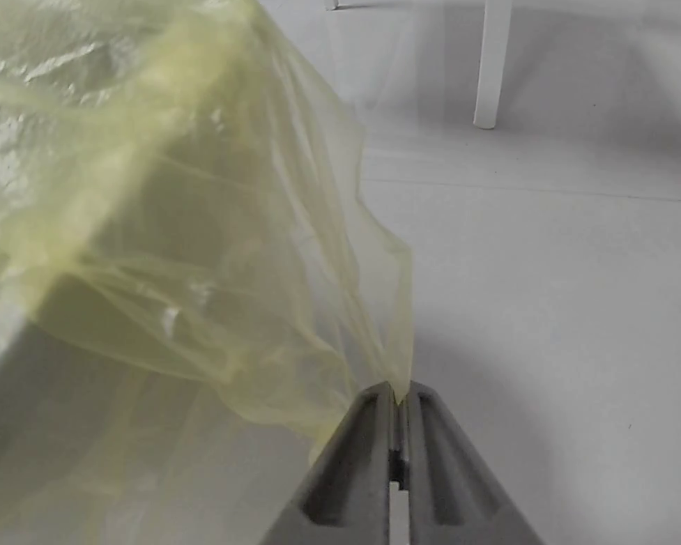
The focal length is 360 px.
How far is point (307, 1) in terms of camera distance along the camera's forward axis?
0.687m

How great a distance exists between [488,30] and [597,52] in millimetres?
334

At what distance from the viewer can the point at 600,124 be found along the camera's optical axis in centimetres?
34.7

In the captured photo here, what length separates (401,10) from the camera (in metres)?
0.583

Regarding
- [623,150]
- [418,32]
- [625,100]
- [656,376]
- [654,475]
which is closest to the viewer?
[654,475]

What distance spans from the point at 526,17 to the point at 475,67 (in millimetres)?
250

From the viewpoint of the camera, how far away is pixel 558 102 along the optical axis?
376 millimetres

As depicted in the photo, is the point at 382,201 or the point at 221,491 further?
the point at 382,201

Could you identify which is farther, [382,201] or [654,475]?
[382,201]

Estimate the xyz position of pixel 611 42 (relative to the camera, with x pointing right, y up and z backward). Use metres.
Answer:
(0.472, 0.386, -0.437)

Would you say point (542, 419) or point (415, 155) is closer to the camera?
point (542, 419)

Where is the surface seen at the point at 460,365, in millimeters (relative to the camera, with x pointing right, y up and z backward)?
(86, -70, -257)

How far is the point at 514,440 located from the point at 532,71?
0.475 metres

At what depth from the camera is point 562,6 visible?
1.728 feet

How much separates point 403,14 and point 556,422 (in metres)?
0.696

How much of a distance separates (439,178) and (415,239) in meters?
0.078

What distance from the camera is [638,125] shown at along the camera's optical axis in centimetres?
33.5

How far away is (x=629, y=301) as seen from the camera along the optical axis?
0.807ft

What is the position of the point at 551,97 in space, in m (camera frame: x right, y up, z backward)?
(0.274, 0.221, -0.383)

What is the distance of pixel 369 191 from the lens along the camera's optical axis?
356mm

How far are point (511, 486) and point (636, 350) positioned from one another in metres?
0.141

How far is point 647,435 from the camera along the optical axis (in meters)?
0.198

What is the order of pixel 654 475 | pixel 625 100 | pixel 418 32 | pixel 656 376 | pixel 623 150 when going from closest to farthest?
pixel 654 475
pixel 656 376
pixel 623 150
pixel 625 100
pixel 418 32
